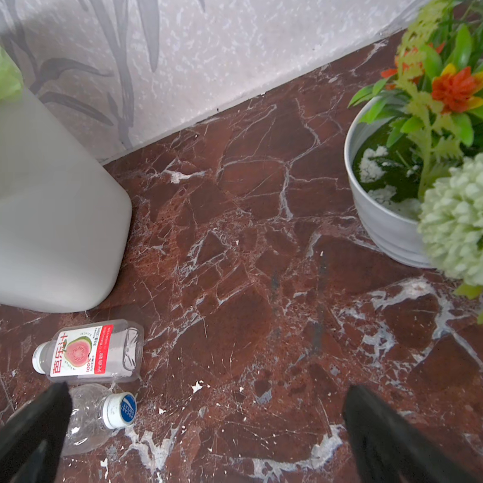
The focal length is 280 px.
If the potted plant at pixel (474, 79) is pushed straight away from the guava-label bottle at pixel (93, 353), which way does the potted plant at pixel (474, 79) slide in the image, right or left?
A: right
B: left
A: right

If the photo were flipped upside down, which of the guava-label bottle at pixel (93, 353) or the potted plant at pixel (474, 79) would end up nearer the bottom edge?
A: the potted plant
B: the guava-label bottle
A: the potted plant

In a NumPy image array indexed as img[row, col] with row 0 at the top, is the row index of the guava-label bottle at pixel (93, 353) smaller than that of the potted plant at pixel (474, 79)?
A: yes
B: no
B: no

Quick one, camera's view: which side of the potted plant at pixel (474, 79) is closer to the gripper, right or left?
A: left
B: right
A: left

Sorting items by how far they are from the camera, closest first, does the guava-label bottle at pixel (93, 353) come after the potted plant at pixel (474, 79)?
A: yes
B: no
A: yes

